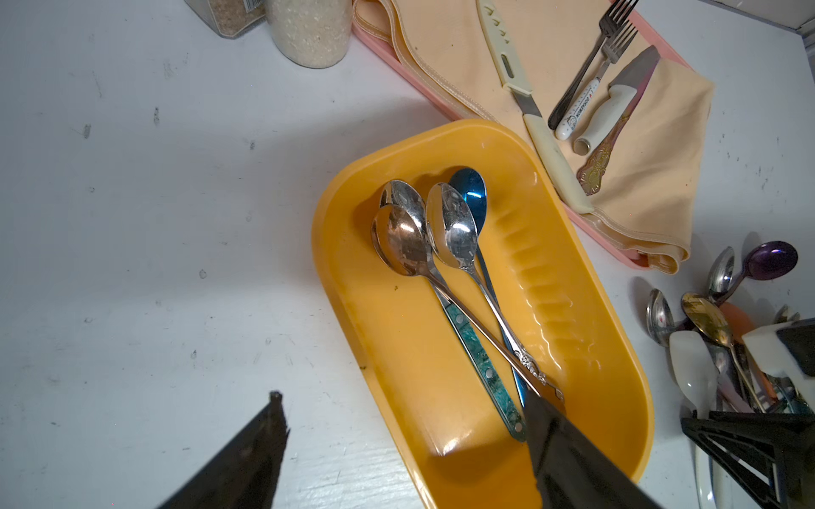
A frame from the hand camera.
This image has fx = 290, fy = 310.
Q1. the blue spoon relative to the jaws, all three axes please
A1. That's 4.9 cm right, 3.2 cm up and 15.1 cm forward.

